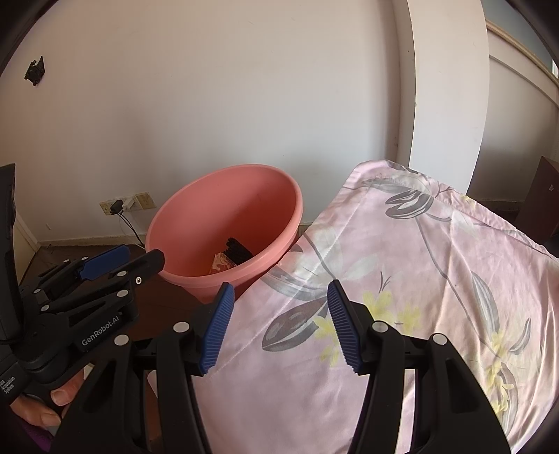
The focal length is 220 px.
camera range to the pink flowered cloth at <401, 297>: 0.182 m.
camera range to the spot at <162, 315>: 0.761 m.
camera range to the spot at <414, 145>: 0.466 m.
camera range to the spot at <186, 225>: 0.341 m.
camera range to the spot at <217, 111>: 0.567 m.
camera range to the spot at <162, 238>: 0.287 m.
